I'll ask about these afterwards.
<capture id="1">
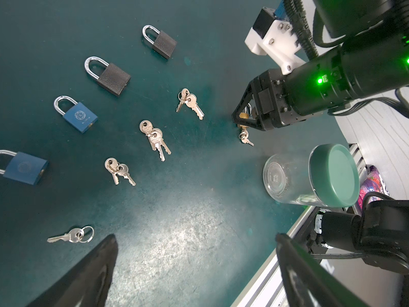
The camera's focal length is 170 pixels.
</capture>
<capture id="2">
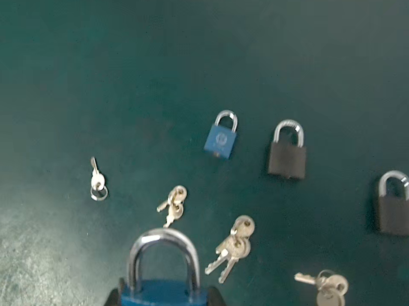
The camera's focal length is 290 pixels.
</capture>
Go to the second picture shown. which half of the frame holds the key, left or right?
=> right
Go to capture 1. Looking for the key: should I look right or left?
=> left
